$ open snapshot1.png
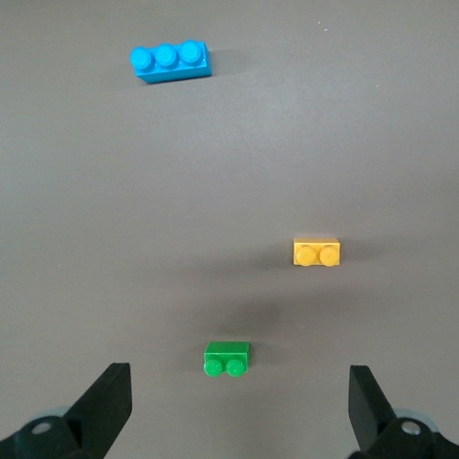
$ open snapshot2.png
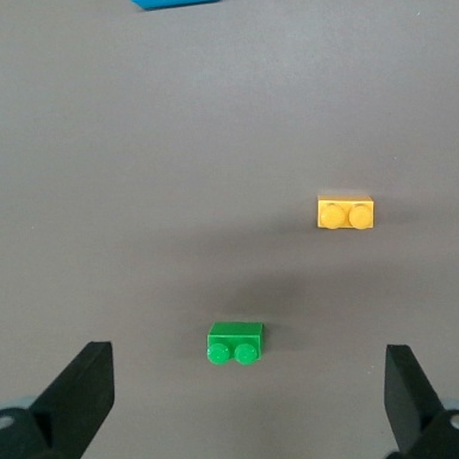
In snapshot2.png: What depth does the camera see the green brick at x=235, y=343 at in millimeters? 543 mm.
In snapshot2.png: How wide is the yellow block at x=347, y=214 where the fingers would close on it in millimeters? 33 mm.
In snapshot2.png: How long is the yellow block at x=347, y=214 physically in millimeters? 62 mm.
